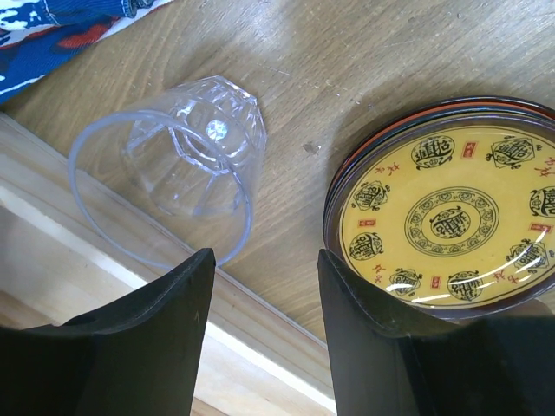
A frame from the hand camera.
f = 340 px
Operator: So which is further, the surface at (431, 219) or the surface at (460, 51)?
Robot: The surface at (431, 219).
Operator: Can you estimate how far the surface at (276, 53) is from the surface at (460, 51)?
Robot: Around 0.098 m.
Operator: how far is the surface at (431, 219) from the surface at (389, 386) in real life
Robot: Around 0.174 m.
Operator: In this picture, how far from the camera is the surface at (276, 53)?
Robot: Around 0.191 m.
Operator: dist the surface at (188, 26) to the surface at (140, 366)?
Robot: Around 0.182 m.
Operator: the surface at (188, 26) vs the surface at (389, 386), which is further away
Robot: The surface at (188, 26).
